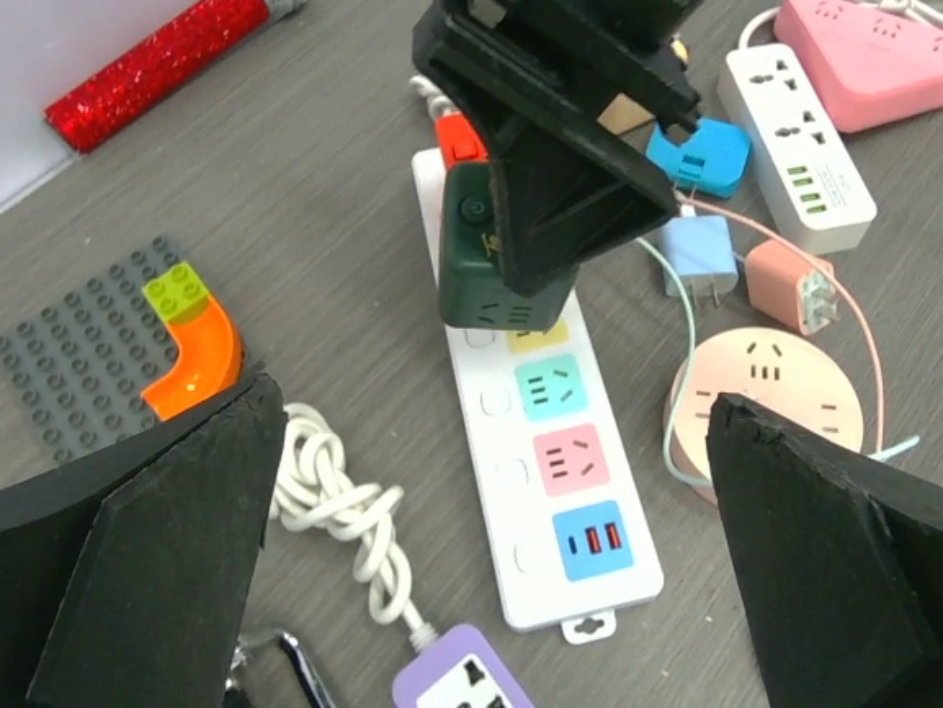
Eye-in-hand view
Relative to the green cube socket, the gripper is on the right.
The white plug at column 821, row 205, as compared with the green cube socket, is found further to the right in the image.
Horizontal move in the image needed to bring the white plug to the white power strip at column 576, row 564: left.
